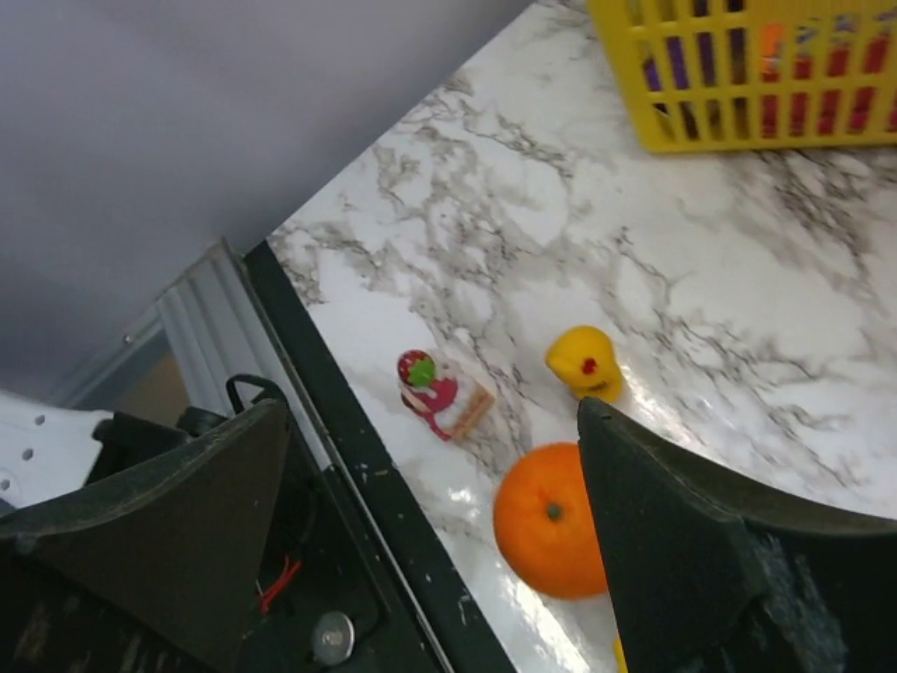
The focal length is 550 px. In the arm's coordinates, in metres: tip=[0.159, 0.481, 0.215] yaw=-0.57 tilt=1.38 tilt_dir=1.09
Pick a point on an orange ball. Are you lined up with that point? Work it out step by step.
Orange ball: at (543, 522)
Going straight down, the gripper lands at: (548, 501)
Gap right in the image ≈ -0.004 m
Gap up in the image ≈ -0.009 m
Image right, in the arm's axes = (cos(yaw), sin(yaw)) = (cos(-0.57), sin(-0.57)) = (0.842, -0.540)
Image up, in the arm's axes = (-sin(yaw), cos(yaw)) = (0.540, 0.842)
Move = gap right × image right + gap up × image up = -0.004 × (0.842, -0.540) + (-0.009) × (0.540, 0.842) = (-0.008, -0.005) m
Target = tip + move = (0.159, 0.481) + (-0.008, -0.005) = (0.151, 0.476) m
Length of the move = √((-0.008)² + (-0.005)²) = 0.009 m
Lined up (within 0.02 m)? 0.009 < 0.02, so yes
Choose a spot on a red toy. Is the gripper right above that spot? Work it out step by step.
Red toy: at (440, 393)
Going straight down, the gripper lands at: (548, 501)
Gap right in the image ≈ -0.064 m
Gap up in the image ≈ 0.073 m
Image right, in the arm's axes = (cos(yaw), sin(yaw)) = (cos(-0.57), sin(-0.57)) = (0.842, -0.540)
Image up, in the arm's axes = (-sin(yaw), cos(yaw)) = (0.540, 0.842)
Move = gap right × image right + gap up × image up = -0.064 × (0.842, -0.540) + 0.073 × (0.540, 0.842) = (-0.014, 0.096) m
Target = tip + move = (0.159, 0.481) + (-0.014, 0.096) = (0.145, 0.577) m
Length of the move = √((-0.014)² + 0.096²) = 0.097 m
Lined up (within 0.02 m)? 0.097 ≥ 0.02, so no
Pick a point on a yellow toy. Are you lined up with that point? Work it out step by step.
Yellow toy: at (580, 358)
Going straight down, the gripper lands at: (548, 501)
Gap right in the image ≈ 0.020 m
Gap up in the image ≈ 0.074 m
Image right, in the arm's axes = (cos(yaw), sin(yaw)) = (cos(-0.57), sin(-0.57)) = (0.842, -0.540)
Image up, in the arm's axes = (-sin(yaw), cos(yaw)) = (0.540, 0.842)
Move = gap right × image right + gap up × image up = 0.020 × (0.842, -0.540) + 0.074 × (0.540, 0.842) = (0.057, 0.052) m
Target = tip + move = (0.159, 0.481) + (0.057, 0.052) = (0.216, 0.533) m
Length of the move = √(0.057² + 0.052²) = 0.077 m
Lined up (within 0.02 m)? 0.077 ≥ 0.02, so no
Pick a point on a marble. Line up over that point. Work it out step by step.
Marble: at (509, 218)
Going straight down, the gripper lands at: (548, 501)
Gap right in the image ≈ -0.026 m
Gap up in the image ≈ 0.222 m
Image right, in the arm's axes = (cos(yaw), sin(yaw)) = (cos(-0.57), sin(-0.57)) = (0.842, -0.540)
Image up, in the arm's axes = (-sin(yaw), cos(yaw)) = (0.540, 0.842)
Move = gap right × image right + gap up × image up = -0.026 × (0.842, -0.540) + 0.222 × (0.540, 0.842) = (0.098, 0.201) m
Target = tip + move = (0.159, 0.481) + (0.098, 0.201) = (0.257, 0.682) m
Length of the move = √(0.098² + 0.201²) = 0.224 m
Lined up already (within 0.02 m)? 0.224 ≥ 0.02, so no
